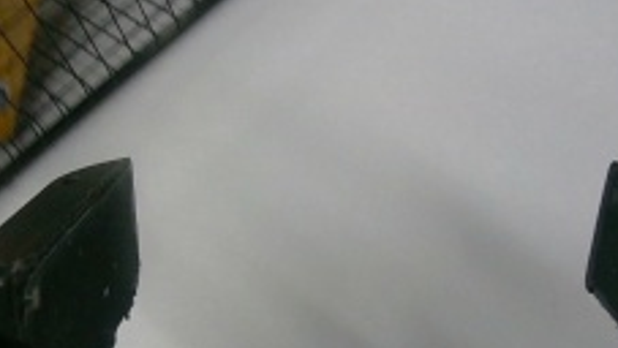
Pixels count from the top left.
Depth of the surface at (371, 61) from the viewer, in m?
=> 0.250 meters
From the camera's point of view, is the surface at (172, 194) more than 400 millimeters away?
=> No
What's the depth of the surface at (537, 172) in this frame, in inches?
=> 8.5 inches
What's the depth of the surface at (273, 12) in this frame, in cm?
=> 27.0 centimeters
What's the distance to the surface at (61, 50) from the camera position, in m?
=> 0.268 meters
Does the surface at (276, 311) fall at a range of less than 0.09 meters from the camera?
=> No
